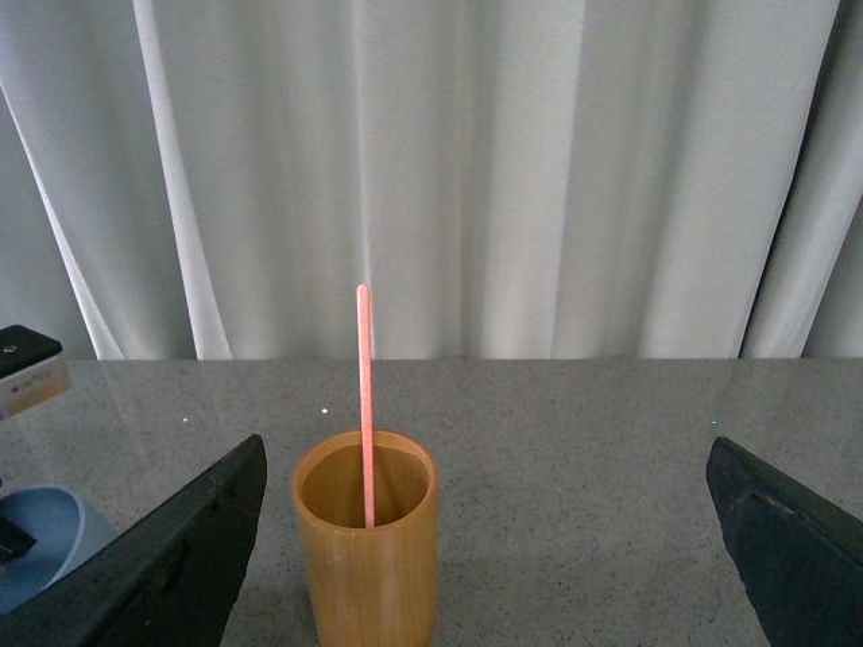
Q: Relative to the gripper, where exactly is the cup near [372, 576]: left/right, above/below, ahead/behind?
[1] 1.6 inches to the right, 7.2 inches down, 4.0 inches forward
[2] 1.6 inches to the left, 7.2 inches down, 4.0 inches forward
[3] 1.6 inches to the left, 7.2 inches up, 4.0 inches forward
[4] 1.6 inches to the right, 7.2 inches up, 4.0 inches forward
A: 2
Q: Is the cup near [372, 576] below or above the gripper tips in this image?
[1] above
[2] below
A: 2
